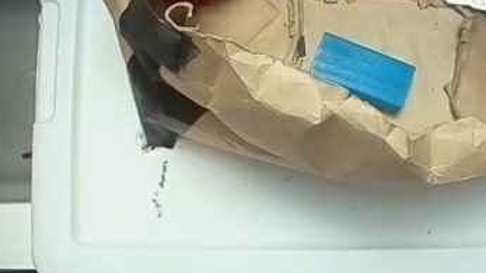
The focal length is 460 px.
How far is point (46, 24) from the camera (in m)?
0.301
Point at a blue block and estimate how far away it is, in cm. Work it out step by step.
Position in the image: (362, 69)
Opposite edges: (316, 56), (410, 92)
Span in pixels = √((410 − 316)² + (92 − 56)²) = 101 px
True span ≈ 6.3 cm
Distance = focal length × true span / span in pixels = 460 × 6.3 / 101 = 28.7 cm
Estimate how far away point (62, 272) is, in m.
0.285
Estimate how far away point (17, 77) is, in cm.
30.6
